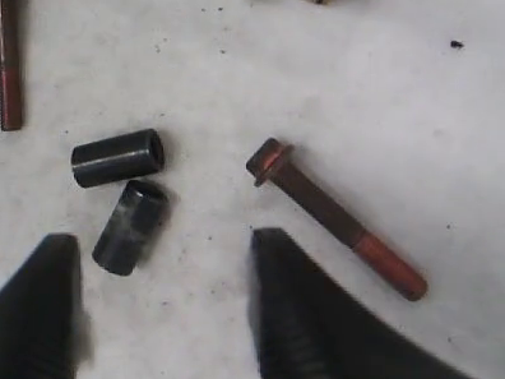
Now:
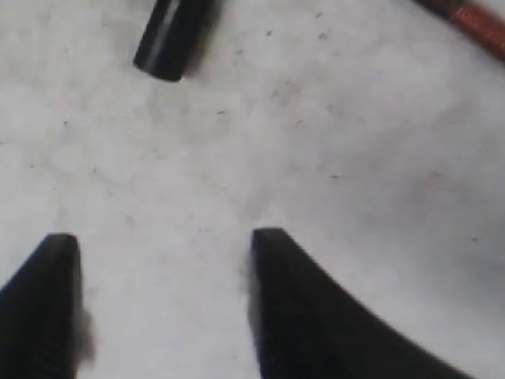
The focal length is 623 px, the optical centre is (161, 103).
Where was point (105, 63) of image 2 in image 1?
hidden
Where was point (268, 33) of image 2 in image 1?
[209, 238]
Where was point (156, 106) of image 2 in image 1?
[109, 291]
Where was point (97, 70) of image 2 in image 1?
hidden
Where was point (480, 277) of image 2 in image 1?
out of view
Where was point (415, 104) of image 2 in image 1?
hidden
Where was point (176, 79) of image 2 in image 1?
[128, 274]
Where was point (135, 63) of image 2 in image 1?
[93, 256]
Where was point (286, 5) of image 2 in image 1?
[225, 216]
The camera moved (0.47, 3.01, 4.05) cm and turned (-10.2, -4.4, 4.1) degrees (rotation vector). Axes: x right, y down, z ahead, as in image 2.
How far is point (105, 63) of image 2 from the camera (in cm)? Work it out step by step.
Same point in image 1: hidden, so can't triangulate
Estimated depth: about 23.3 cm
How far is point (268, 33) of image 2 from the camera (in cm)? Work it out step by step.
Same point in image 1: (209, 238)
Lens distortion: small
Without the rotation = (209, 238) rotated by (10.2, 4.4, -4.1) degrees = (262, 120)
Parallax in y = 120 - 33 = 87 px
Pixels from centre = 120 - 103 = 17 px
Depth = (focal length * move down - pixels from centre * move ahead) / parallax = (623 * 3.01 - 17 * 4.05) / 87 = (1875.23 - 68.85) / 87 = 1806.38 / 87 = 20.8 cm
